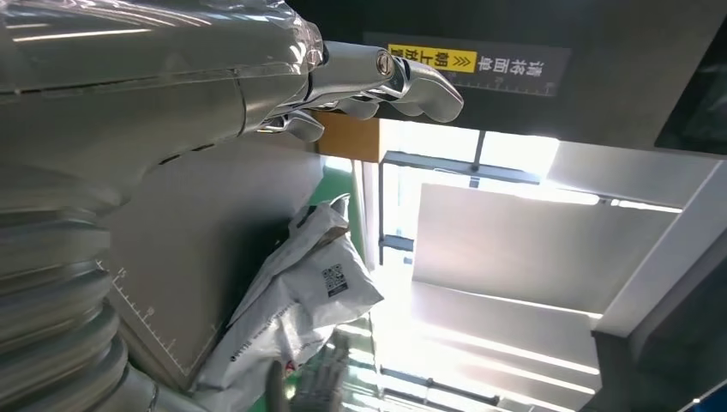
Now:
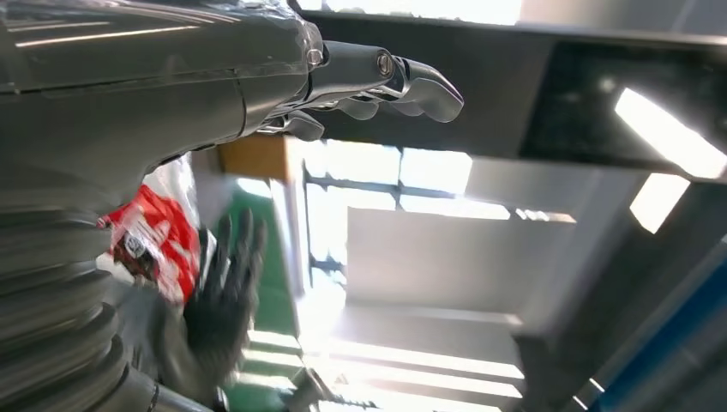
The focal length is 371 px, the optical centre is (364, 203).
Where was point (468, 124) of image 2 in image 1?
[596, 109]
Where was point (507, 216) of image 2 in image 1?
[594, 201]
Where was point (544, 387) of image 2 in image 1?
[623, 389]
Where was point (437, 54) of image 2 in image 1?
[568, 28]
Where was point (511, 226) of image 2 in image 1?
[598, 212]
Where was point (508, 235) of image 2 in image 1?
[595, 223]
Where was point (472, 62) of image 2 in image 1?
[611, 36]
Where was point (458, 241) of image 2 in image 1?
[536, 226]
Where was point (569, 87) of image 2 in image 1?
out of view
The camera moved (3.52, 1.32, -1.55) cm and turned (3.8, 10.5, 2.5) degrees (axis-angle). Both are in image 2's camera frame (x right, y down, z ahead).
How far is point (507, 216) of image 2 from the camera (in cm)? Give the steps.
Same point in image 1: (594, 201)
Lens distortion: small
Corrected for the turn = (594, 201) rotated by (-3.8, -10.5, -2.5) degrees = (509, 217)
Parallax in x = 509 − 507 = 2 px, too small to triangulate
Depth by eye ≈ 310.5 cm
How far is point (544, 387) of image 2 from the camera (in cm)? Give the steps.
Same point in image 1: (623, 389)
Lens distortion: small
Corrected for the turn = (623, 389) rotated by (-3.8, -10.5, -2.5) degrees = (546, 390)
Parallax in y = 390 − 387 = 3 px, too small to triangulate
Depth by eye ≈ 361.5 cm
